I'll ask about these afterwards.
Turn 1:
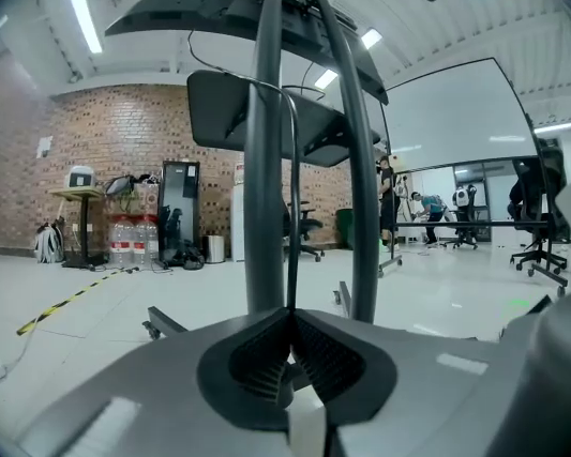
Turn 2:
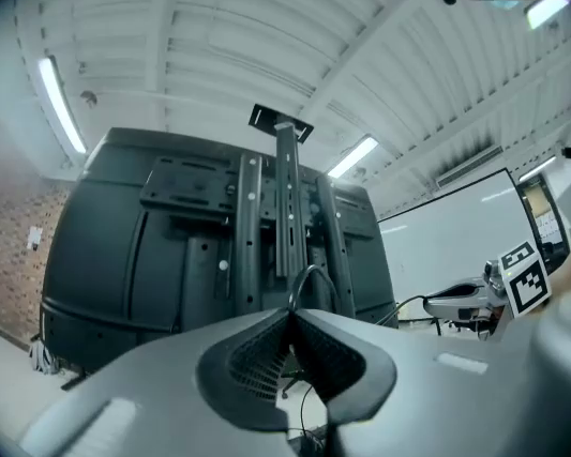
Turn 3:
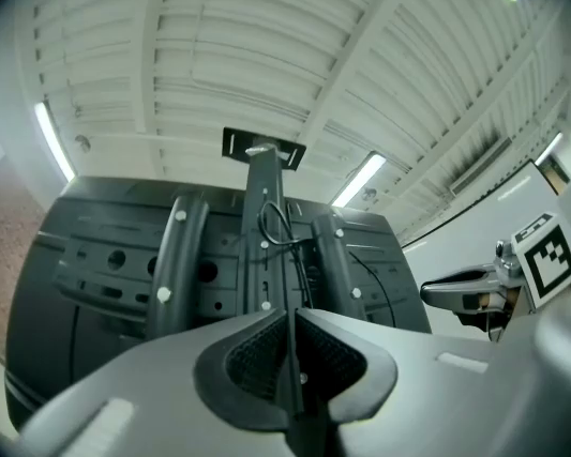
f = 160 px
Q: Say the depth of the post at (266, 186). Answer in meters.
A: 0.32 metres
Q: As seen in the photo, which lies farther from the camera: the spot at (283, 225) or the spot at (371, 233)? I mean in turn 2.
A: The spot at (371, 233)
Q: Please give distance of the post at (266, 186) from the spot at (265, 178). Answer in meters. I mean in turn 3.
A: 0.03 metres
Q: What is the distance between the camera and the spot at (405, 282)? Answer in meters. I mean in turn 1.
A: 0.90 metres
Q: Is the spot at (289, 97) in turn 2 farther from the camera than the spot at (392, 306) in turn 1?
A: Yes
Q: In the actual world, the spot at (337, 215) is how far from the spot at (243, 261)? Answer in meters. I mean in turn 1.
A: 1.79 metres
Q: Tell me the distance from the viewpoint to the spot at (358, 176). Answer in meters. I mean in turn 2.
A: 1.96 metres
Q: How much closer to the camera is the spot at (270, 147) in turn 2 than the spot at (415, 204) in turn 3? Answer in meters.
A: 0.62 metres
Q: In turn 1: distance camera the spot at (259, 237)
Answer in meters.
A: 0.18 metres
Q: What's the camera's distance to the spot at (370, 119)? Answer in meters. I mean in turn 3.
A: 1.35 metres
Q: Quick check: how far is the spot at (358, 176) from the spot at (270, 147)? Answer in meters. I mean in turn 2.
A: 1.22 metres
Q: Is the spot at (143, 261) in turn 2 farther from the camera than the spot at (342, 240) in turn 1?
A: No
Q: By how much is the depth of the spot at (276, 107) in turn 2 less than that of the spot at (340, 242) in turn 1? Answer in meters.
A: 1.38 metres
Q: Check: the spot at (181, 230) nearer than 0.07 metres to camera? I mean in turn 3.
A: No
